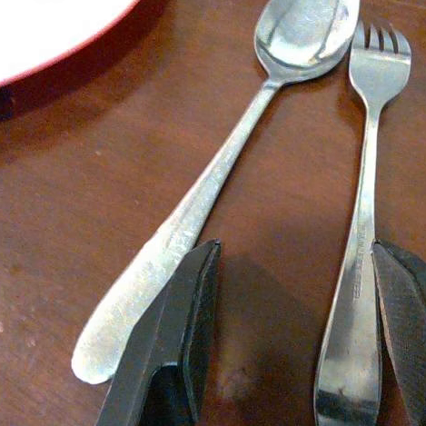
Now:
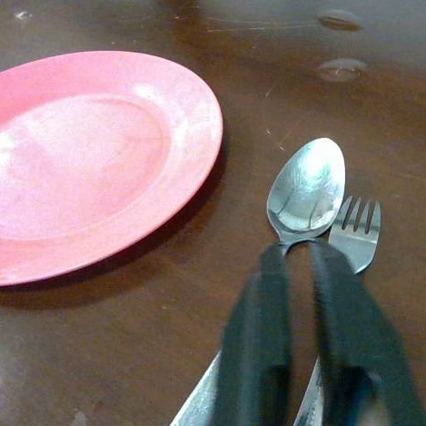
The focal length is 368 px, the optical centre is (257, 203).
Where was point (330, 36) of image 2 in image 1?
out of view
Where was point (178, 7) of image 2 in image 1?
out of view
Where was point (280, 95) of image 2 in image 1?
out of view
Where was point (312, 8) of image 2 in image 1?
out of view
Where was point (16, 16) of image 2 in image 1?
out of view
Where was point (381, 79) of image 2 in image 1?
out of view
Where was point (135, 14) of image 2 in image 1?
out of view
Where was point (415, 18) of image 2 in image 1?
out of view
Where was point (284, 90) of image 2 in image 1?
out of view
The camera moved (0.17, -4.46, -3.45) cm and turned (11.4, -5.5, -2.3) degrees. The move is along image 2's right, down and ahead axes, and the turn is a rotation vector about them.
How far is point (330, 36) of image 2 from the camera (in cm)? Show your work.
In image 1: out of view, so can't triangulate
Depth by eye ≈ 31.7 cm
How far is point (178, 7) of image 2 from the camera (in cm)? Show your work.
In image 1: out of view, so can't triangulate
Depth by eye ≈ 36.6 cm
